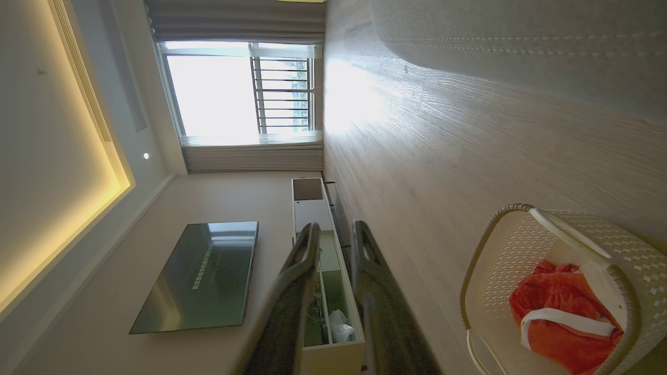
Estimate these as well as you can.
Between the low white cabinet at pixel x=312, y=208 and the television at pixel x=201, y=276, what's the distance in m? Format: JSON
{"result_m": 1.04}
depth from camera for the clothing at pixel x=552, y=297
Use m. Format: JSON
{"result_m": 0.41}
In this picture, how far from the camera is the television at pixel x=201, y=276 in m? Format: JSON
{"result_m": 2.03}
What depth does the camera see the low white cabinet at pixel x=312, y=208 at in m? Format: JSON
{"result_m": 2.34}
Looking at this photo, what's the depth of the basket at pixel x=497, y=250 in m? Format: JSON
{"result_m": 0.43}
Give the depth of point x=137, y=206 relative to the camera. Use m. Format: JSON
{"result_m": 3.12}
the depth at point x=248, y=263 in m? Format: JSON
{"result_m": 2.15}
